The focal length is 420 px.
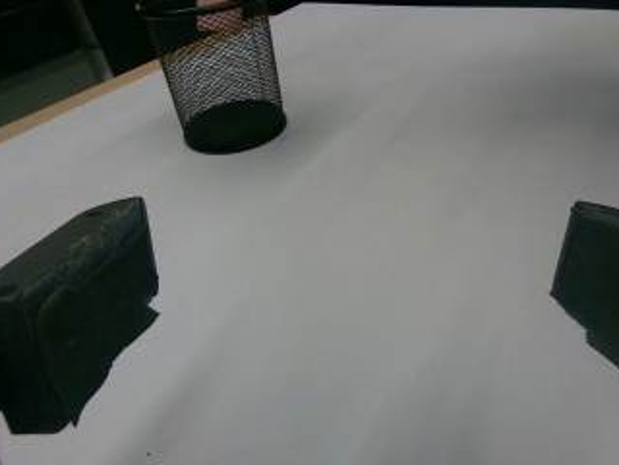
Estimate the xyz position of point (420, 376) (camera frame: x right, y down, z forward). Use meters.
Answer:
(0.042, 0.055, 0.158)

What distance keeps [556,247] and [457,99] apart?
184 mm

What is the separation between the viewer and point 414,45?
0.458 meters

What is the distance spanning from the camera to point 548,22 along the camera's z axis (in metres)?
0.477

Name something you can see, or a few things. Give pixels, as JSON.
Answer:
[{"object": "mesh cup", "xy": [223, 82]}]

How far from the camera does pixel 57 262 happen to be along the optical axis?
0.068m

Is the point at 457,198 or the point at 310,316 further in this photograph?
the point at 457,198

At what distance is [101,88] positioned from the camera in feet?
1.715

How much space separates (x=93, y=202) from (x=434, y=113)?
0.258m

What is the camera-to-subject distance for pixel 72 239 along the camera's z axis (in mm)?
75

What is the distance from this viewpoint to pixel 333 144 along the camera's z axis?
0.308m

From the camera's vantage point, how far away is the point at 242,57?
0.916ft

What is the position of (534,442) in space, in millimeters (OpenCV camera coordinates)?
(74, 69, 134)

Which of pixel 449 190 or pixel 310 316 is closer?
pixel 310 316

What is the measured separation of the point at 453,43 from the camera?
1.480ft

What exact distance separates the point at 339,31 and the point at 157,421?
0.509 m

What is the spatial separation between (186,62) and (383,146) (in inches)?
5.71

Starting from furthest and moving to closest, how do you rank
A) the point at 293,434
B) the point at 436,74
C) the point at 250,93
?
1. the point at 436,74
2. the point at 250,93
3. the point at 293,434
